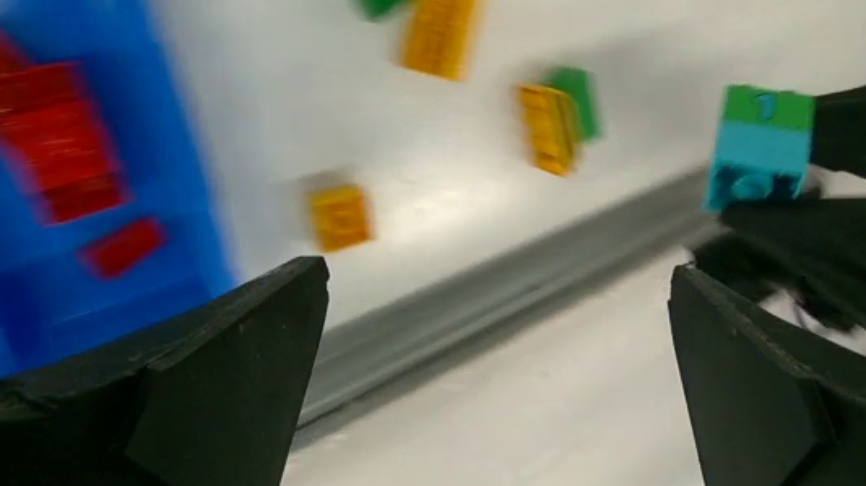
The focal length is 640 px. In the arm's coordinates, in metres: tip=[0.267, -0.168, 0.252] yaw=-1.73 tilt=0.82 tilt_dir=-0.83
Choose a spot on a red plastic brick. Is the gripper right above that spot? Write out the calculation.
Red plastic brick: at (121, 251)
Spot straight below the gripper: (260, 134)
Gap right in the picture ≈ -0.073 m
Gap up in the picture ≈ -0.048 m
Picture right, in the arm's axes = (cos(yaw), sin(yaw)) = (cos(-1.73), sin(-1.73)) = (-0.159, -0.987)
Picture up, in the arm's axes = (-sin(yaw), cos(yaw)) = (0.987, -0.159)
Move = gap right × picture right + gap up × picture up = -0.073 × (-0.159, -0.987) + (-0.048) × (0.987, -0.159) = (-0.036, 0.080) m
Target = tip + move = (0.267, -0.168) + (-0.036, 0.080) = (0.231, -0.088) m
Distance to move = √((-0.036)² + 0.080²) = 0.088 m
Lined up (within 0.02 m)? 0.088 ≥ 0.02, so no
